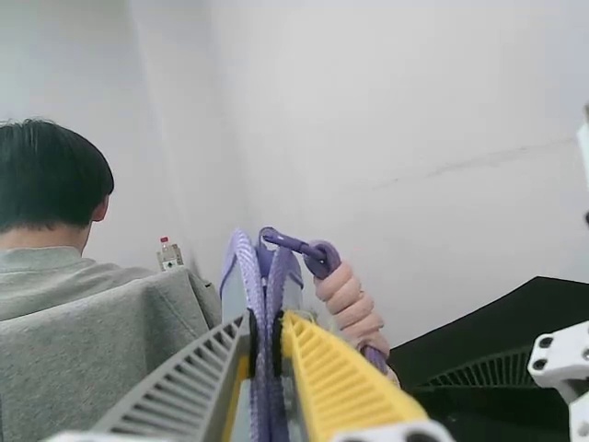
Point [494, 331] is at a depth of 51cm.
